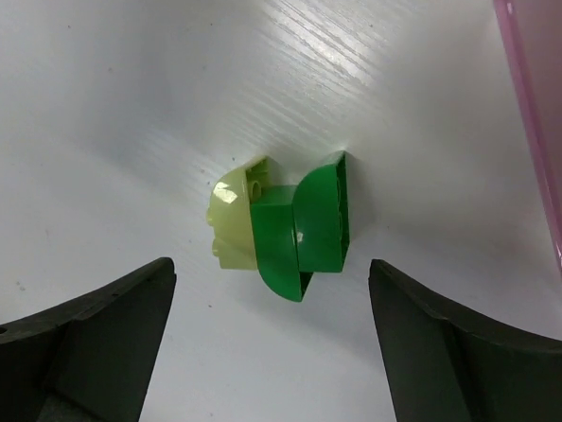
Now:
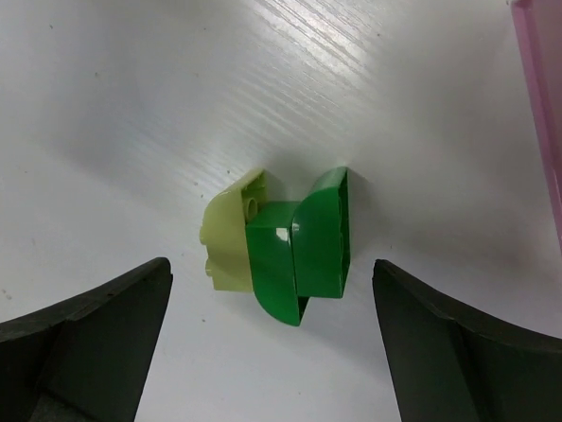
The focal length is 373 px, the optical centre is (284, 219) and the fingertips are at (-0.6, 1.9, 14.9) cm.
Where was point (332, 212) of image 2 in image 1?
[331, 190]
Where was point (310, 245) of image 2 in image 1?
[311, 222]
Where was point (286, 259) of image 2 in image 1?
[288, 236]
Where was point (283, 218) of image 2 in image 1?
[285, 197]
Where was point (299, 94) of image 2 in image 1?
[299, 83]
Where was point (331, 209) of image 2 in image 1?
[330, 187]
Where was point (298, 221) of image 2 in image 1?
[299, 199]
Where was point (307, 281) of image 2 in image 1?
[309, 256]
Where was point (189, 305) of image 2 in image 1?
[196, 290]
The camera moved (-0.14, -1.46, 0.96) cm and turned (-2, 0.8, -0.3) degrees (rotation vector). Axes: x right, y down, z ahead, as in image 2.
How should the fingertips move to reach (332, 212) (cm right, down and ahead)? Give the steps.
In image 1: (331, 190)
Lens distortion: small
With the camera's turn undone = (331, 190) rotated by (2, -0.8, 0.3) degrees = (326, 177)
Disparity in y = 177 - 212 = -35 px
Pixels from centre = 177 - 219 = -42 px
Depth = (focal length * move down - pixels from centre * move ahead) / disparity = (373 * (-1.46) - (-42) * 0.96) / (-35) = (-544.58 - (-40.32)) / (-35) = -504.26 / (-35) = 14.4 cm
Right of the camera = (x - centre x) * depth / focal length = (332 - 284) * 14.4 / 373 = 1.9 cm
Down from the camera = (y - centre y) * depth / focal length = (212 - 219) * 14.4 / 373 = -0.3 cm
Offset = (right, down, depth) - fingertips = (1.9, -0.3, 14.4) - (-0.6, 1.9, 14.9) = (2.5, -2.2, -0.5) cm
Between the fingers? maybe
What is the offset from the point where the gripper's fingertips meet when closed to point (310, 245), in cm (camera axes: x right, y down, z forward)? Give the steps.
In image 1: (311, 222)
Lens distortion: small
With the camera's turn undone = (311, 222) rotated by (2, -0.8, 0.3) degrees = (306, 209)
Disparity in y = 209 - 245 = -36 px
Pixels from centre = 209 - 219 = -10 px
Depth = (focal length * move down - pixels from centre * move ahead) / disparity = (373 * (-1.46) - (-10) * 0.96) / (-36) = (-544.58 - (-9.6)) / (-36) = -534.98 / (-36) = 14.9 cm
Right of the camera = (x - centre x) * depth / focal length = (310 - 284) * 14.9 / 373 = 1.0 cm
Down from the camera = (y - centre y) * depth / focal length = (245 - 219) * 14.9 / 373 = 1.0 cm
Offset = (right, down, depth) - fingertips = (1.0, 1.0, 14.9) - (-0.6, 1.9, 14.9) = (1.6, -0.9, 0.0) cm
Between the fingers? maybe
